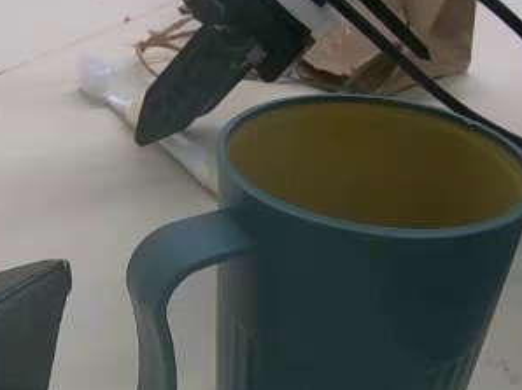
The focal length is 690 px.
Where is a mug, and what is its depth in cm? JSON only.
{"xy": [372, 298], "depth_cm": 15.4}
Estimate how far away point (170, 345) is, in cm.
16.5
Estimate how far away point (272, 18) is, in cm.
31.8
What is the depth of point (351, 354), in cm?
16.4
